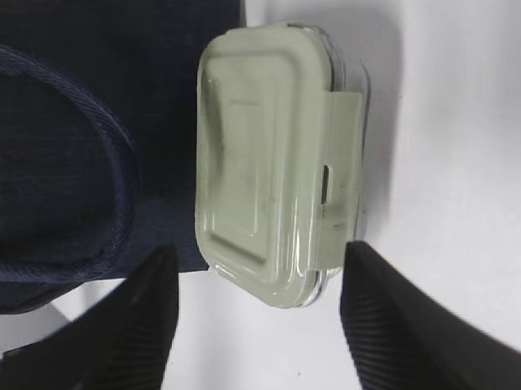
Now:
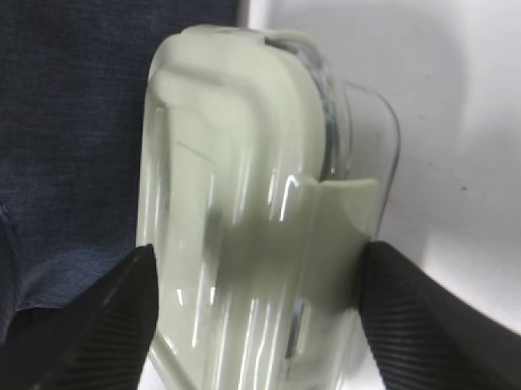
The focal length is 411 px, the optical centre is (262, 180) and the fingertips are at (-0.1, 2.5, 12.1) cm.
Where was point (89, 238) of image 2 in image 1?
[157, 192]
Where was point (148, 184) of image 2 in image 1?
[204, 139]
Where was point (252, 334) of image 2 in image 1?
[299, 190]
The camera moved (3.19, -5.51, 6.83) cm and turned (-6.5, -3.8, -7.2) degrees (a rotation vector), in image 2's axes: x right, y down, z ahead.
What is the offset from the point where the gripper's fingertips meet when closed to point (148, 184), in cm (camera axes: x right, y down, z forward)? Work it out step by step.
Match in image 1: (204, 139)
Lens distortion: small
With the camera's turn undone = (204, 139) rotated by (6.5, 3.8, 7.2) degrees = (239, 86)
Parallax in y = 86 - 184 = -98 px
Pixels from centre = 86 - 180 = -94 px
Depth = (focal length * move down - pixels from centre * move ahead) / parallax = (411 * (-5.51) - (-94) * 6.83) / (-98) = (-2264.61 - (-642.02)) / (-98) = -1622.59 / (-98) = 16.6 cm
Right of the camera = (x - centre x) * depth / focal length = (148 - 262) * 16.6 / 411 = -4.6 cm
Down from the camera = (y - centre y) * depth / focal length = (184 - 180) * 16.6 / 411 = 0.2 cm
From the fingertips = (right, down, depth) - fingertips = (-4.6, 0.2, 16.6) - (-0.1, 2.5, 12.1) = (-4.5, -2.3, 4.5) cm
Between the fingers? no
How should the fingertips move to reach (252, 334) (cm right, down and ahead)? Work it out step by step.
Match in image 1: (299, 190)
Lens distortion: small
With the camera's turn undone = (299, 190) rotated by (6.5, 3.8, 7.2) degrees = (328, 150)
Parallax in y = 150 - 334 = -184 px
Pixels from centre = 150 - 180 = -30 px
Depth = (focal length * move down - pixels from centre * move ahead) / parallax = (411 * (-5.51) - (-30) * 6.83) / (-184) = (-2264.61 - (-204.9)) / (-184) = -2059.71 / (-184) = 11.2 cm
Right of the camera = (x - centre x) * depth / focal length = (252 - 262) * 11.2 / 411 = -0.3 cm
Down from the camera = (y - centre y) * depth / focal length = (334 - 180) * 11.2 / 411 = 4.2 cm
From the fingertips = (right, down, depth) - fingertips = (-0.3, 4.2, 11.2) - (-0.1, 2.5, 12.1) = (-0.2, 1.7, -0.9) cm
Between the fingers? maybe
